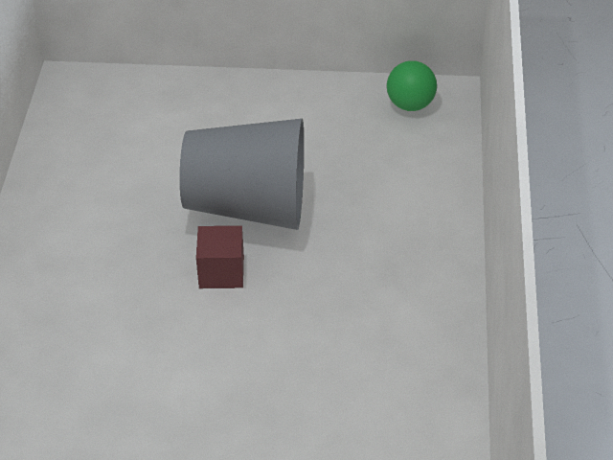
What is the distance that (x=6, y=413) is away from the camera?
0.962 meters

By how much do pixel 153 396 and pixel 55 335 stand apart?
95 mm

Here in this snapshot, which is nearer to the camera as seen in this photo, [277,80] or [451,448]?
[451,448]

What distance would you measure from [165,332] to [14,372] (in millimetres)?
111

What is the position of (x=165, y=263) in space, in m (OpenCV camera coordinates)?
(-0.108, 0.025, 1.062)

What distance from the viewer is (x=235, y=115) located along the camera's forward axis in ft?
3.886

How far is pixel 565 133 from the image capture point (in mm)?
1167

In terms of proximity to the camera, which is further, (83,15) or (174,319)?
(83,15)

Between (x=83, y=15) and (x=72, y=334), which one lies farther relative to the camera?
(x=83, y=15)

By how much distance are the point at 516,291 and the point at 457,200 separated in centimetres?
31.9

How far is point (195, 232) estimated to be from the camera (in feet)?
3.561

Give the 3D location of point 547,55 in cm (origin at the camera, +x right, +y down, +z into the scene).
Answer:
(21.6, -15.7, 124.3)

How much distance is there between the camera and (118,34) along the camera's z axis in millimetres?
1214

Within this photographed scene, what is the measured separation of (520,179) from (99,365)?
1.159ft

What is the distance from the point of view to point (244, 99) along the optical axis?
47.23 inches

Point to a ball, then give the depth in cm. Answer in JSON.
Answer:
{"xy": [411, 85], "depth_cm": 115.5}

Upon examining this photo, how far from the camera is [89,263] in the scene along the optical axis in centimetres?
106.3

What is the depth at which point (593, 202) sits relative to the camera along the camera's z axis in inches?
43.63
